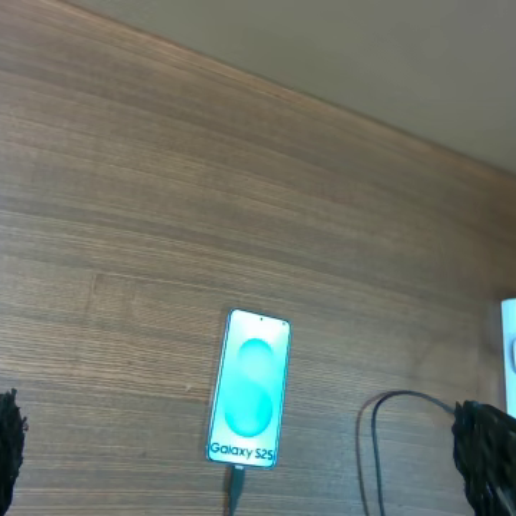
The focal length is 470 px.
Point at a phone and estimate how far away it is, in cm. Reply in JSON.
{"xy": [245, 414], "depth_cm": 45.0}
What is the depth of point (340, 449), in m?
0.488
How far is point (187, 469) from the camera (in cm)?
42.2
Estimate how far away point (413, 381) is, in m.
0.549
